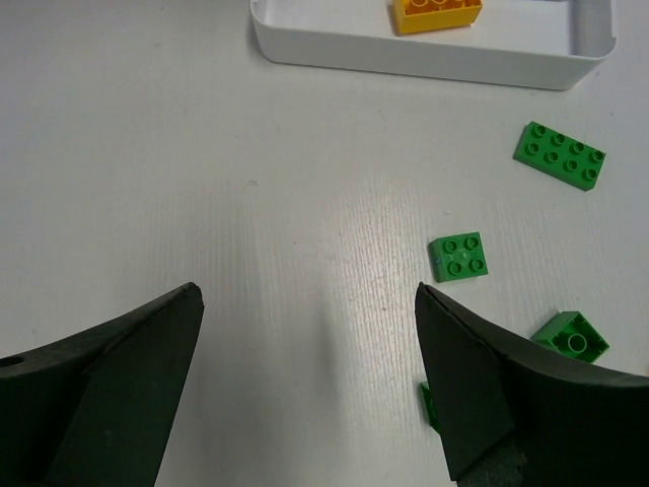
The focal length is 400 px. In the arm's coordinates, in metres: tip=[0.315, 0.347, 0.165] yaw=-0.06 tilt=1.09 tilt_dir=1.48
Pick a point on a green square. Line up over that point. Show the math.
Green square: at (569, 334)
Where the gripper would land: (305, 311)
Error right in the image ≈ 0.185 m
Error up in the image ≈ -0.015 m
Image right, in the arm's axes = (cos(yaw), sin(yaw)) = (cos(-0.06), sin(-0.06)) = (0.998, -0.060)
Image up, in the arm's axes = (-sin(yaw), cos(yaw)) = (0.060, 0.998)
Move = error right * image right + error up * image up = 0.185 * (0.998, -0.060) + (-0.015) * (0.060, 0.998) = (0.184, -0.026) m
Target = tip + move = (0.315, 0.347) + (0.184, -0.026) = (0.499, 0.321) m
Length of the move = sqrt(0.184^2 + (-0.026)^2) = 0.186 m
Lined up already (within 0.02 m)? 0.186 >= 0.02, so no
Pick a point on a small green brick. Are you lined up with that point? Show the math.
Small green brick: at (564, 157)
Where the gripper would land: (305, 311)
Error right in the image ≈ 0.199 m
Error up in the image ≈ 0.120 m
Image right, in the arm's axes = (cos(yaw), sin(yaw)) = (cos(-0.06), sin(-0.06)) = (0.998, -0.060)
Image up, in the arm's axes = (-sin(yaw), cos(yaw)) = (0.060, 0.998)
Move = error right * image right + error up * image up = 0.199 * (0.998, -0.060) + 0.120 * (0.060, 0.998) = (0.206, 0.108) m
Target = tip + move = (0.315, 0.347) + (0.206, 0.108) = (0.521, 0.455) m
Length of the move = sqrt(0.206^2 + 0.108^2) = 0.233 m
Lined up (within 0.02 m)? 0.233 >= 0.02, so no
